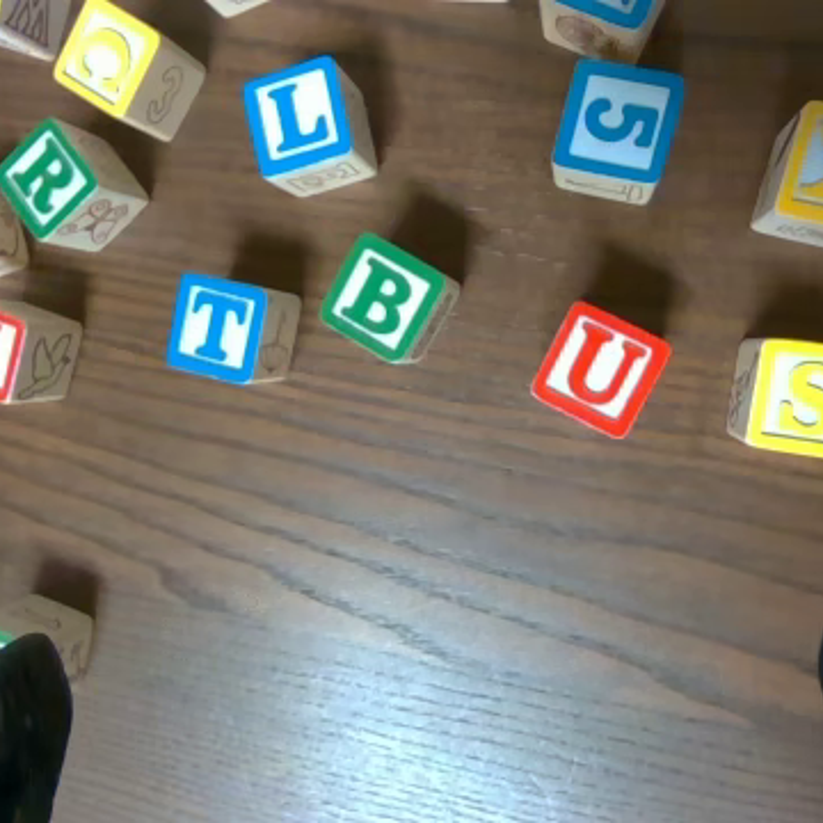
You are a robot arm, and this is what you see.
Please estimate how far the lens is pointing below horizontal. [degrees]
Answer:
76°
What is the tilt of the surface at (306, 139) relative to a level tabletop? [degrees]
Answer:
1°
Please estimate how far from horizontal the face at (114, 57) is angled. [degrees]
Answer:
2°
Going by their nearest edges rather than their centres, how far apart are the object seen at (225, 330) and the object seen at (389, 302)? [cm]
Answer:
1.6 centimetres
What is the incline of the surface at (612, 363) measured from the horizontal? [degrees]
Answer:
0°
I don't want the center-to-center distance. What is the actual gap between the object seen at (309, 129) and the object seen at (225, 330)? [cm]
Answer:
3.1 centimetres
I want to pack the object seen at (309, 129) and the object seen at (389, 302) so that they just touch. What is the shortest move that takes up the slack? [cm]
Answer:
2.3 centimetres
